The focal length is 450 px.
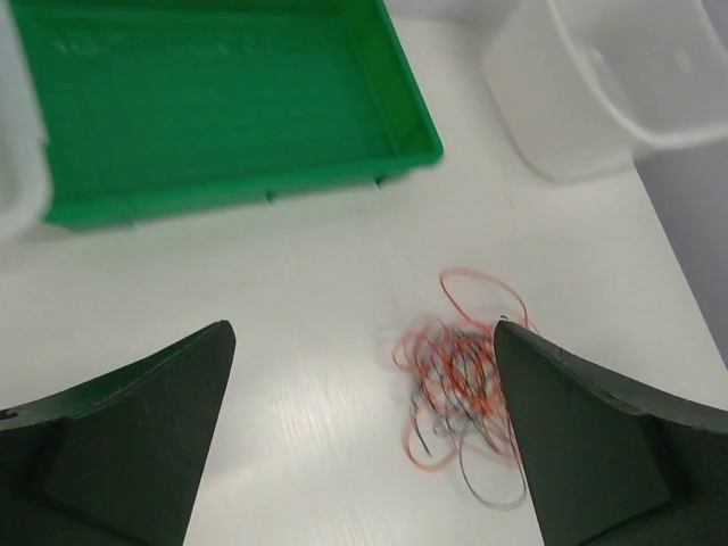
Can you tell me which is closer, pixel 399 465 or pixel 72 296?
pixel 72 296

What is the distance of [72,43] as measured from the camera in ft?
1.347

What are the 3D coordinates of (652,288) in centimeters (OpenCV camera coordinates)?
(41.4, 1.2, 64.0)

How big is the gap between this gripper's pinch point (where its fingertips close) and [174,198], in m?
0.260

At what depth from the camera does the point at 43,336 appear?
13.36 inches

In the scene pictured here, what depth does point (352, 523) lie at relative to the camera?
0.388 meters

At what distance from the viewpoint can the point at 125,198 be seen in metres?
0.333

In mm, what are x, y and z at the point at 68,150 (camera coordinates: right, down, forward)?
(-258, -112, 383)

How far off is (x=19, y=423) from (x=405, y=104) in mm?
488

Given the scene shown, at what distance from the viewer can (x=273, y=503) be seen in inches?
14.51

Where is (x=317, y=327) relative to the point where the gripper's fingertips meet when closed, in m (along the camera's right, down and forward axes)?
(-0.045, 0.028, 0.278)

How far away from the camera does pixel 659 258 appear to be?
666 mm

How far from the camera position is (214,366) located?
0.429 ft

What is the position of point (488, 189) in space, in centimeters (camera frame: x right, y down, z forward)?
(15.6, -11.6, 56.9)

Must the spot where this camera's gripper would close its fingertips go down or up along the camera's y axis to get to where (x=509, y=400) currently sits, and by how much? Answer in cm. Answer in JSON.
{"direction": "down", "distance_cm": 2.0}

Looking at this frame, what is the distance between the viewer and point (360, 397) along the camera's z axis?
16.69 inches

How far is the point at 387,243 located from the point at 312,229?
8.4 centimetres

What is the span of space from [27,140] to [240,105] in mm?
221

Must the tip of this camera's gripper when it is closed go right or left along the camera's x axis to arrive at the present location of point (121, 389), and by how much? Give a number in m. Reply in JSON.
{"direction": "left", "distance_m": 0.047}

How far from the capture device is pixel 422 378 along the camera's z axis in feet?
1.489

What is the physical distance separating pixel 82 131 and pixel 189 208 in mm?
119

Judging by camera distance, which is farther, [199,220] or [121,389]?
[199,220]

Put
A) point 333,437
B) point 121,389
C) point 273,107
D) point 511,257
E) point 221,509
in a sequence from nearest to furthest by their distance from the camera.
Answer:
point 121,389 < point 221,509 < point 333,437 < point 273,107 < point 511,257

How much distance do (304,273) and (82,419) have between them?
1.204 feet

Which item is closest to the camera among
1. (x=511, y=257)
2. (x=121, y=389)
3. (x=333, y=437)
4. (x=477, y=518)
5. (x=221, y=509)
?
(x=121, y=389)

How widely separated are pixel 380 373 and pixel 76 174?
325mm

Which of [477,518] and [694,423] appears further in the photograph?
[477,518]
